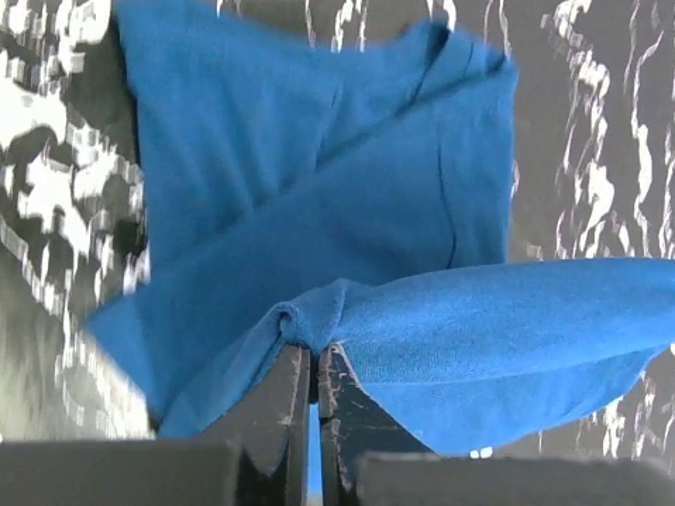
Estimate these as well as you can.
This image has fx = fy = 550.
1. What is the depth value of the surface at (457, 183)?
I'd estimate 32.7 centimetres.
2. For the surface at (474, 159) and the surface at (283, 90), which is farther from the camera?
I'd go with the surface at (474, 159).
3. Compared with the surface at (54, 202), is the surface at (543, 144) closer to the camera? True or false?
false
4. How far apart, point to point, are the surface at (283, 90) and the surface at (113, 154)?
They're about 8.6 centimetres apart.
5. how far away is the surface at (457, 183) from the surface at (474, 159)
2.0 centimetres or so.
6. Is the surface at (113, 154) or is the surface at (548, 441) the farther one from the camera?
Farther: the surface at (548, 441)
